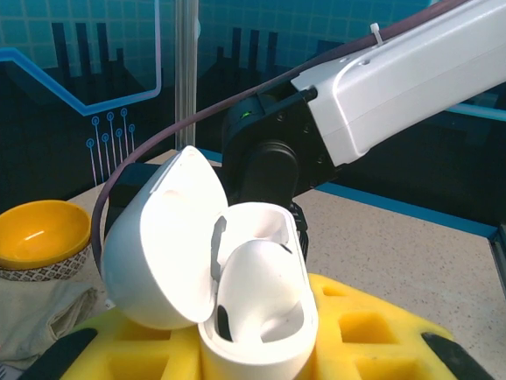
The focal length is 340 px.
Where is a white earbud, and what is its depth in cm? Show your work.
Pixel: (262, 283)
Edges: (220, 281), (294, 305)
Size in pixels = √((294 - 220)² + (305 - 281)²) = 78 px
Actual size ≈ 1.5 cm
Depth = focal length × actual size / size in pixels = 340 × 1.5 / 78 = 6.5 cm
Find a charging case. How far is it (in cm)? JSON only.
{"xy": [170, 243], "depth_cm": 6.1}
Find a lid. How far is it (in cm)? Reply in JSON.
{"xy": [186, 204], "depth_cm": 7.4}
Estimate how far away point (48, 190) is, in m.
0.583
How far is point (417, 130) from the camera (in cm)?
66.8
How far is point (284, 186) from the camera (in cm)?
19.8
